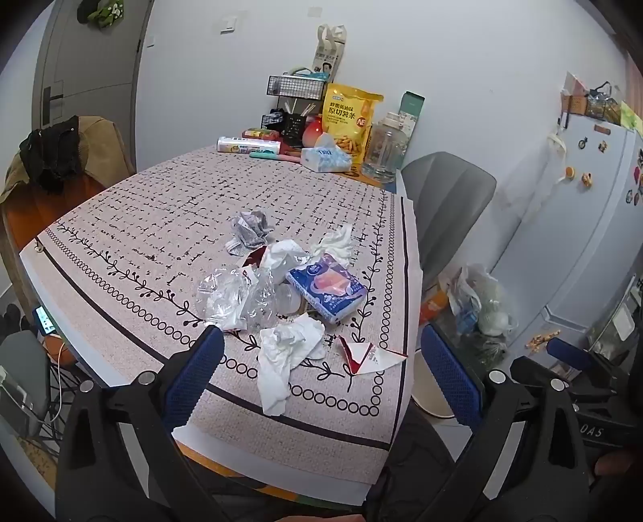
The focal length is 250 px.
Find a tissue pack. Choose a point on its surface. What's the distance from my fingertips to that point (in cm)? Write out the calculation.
Where the fingertips would meet: pixel (320, 321), depth ≈ 13.1 cm
Tissue pack: pixel (326, 285), depth ≈ 24.3 cm
Ahead = object depth − fingertip depth = 24.3 − 13.1 = 11.2 cm
Right of the fingertips ≈ 0.6 cm
Down from the fingertips ≈ -0.7 cm
Distance = √(ahead² + right² + down²) = √(11.2² + 0.6² + (-0.7)²) = 11.2 cm
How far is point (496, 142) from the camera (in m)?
0.86
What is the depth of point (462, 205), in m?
0.79
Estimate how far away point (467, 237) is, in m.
1.15
